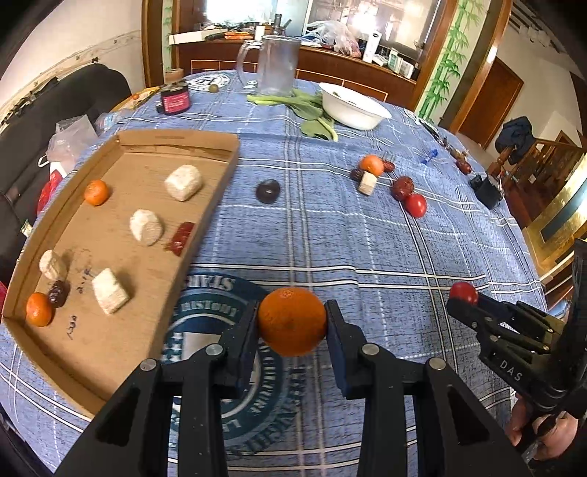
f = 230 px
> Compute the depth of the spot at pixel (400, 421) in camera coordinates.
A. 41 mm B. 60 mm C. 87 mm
A
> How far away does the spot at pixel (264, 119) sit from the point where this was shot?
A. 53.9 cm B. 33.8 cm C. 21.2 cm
B
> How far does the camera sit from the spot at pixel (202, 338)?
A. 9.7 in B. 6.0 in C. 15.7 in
B
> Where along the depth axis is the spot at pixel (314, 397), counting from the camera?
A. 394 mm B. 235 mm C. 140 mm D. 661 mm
C
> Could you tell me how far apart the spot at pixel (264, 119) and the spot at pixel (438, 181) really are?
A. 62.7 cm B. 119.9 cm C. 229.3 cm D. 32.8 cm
D
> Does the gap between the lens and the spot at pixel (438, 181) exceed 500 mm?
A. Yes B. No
B
